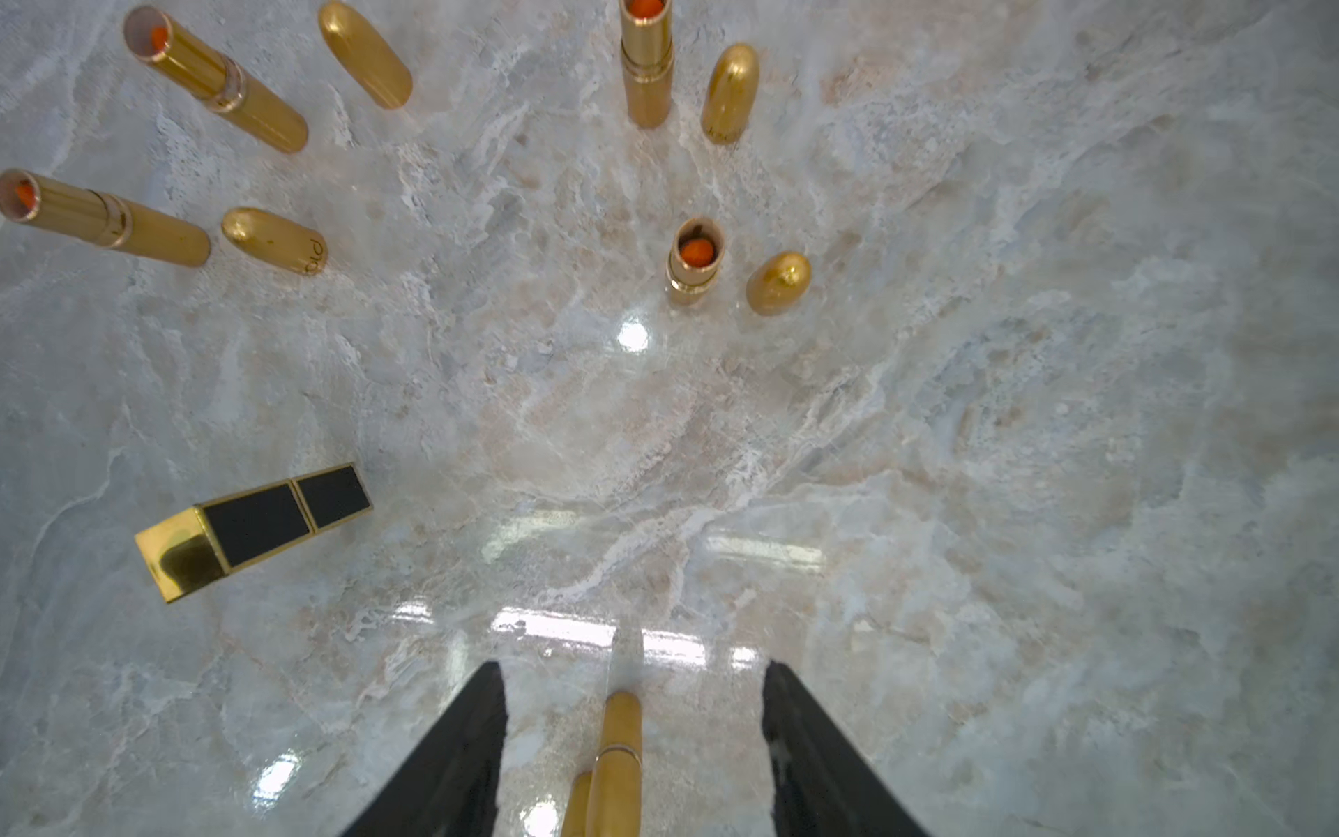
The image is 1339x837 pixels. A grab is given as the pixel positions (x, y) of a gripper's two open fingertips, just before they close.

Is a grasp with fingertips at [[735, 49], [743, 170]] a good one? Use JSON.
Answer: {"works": true}

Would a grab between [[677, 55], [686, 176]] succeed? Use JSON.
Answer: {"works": false, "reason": "slips"}

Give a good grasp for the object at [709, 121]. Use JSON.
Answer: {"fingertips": [[713, 170], [719, 51]]}

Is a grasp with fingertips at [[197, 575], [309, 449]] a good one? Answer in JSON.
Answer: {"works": true}

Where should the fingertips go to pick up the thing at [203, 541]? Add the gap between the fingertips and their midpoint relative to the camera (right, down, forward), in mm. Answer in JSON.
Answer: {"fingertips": [[244, 627], [284, 416]], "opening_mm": 76, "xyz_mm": [-138, 36, 172]}

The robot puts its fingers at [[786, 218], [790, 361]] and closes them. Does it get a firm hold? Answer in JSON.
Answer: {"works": true}

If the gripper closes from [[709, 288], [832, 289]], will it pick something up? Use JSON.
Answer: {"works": false, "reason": "blocked"}

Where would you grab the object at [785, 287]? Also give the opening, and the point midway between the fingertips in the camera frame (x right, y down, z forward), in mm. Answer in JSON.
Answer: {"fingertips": [[769, 361], [771, 219]], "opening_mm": 55, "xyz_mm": [55, -51, 198]}

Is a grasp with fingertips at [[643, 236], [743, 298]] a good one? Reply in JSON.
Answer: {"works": true}

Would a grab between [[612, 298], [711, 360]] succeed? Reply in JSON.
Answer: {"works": false, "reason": "slips"}

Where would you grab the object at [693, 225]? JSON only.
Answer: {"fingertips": [[642, 251], [739, 287]]}

